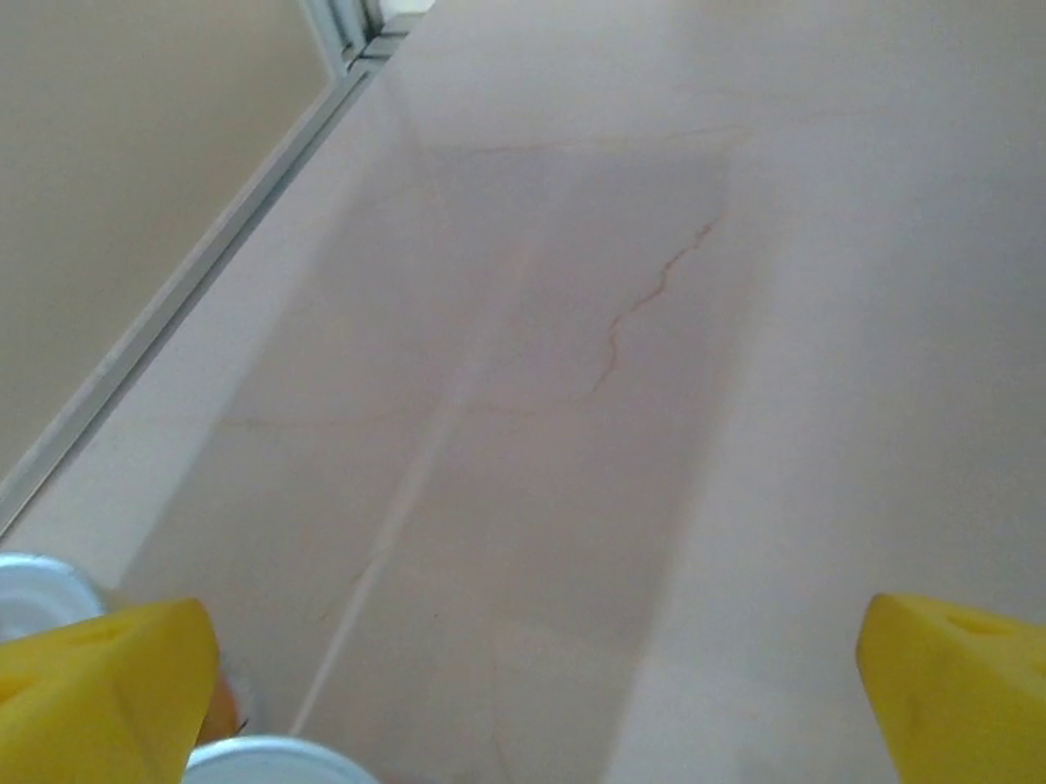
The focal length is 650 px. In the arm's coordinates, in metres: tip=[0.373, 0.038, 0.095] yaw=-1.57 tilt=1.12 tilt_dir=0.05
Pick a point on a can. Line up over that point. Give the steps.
Can: pixel (259, 758)
Where the gripper would land: (573, 737)
Gap right in the picture ≈ -0.050 m
Gap up in the picture ≈ -0.012 m
Picture right, in the arm's axes = (cos(yaw), sin(yaw)) = (cos(-1.57), sin(-1.57)) = (0.001, -1.000)
Picture up, in the arm's axes = (-sin(yaw), cos(yaw)) = (1.000, 0.001)
Move = gap right × picture right + gap up × picture up = -0.050 × (0.001, -1.000) + (-0.012) × (1.000, 0.001) = (-0.012, 0.050) m
Target = tip + move = (0.373, 0.038) + (-0.012, 0.050) = (0.361, 0.088) m
Distance to move = √((-0.012)² + 0.050²) = 0.051 m
Already lined up (within 0.02 m)? 0.051 ≥ 0.02, so no
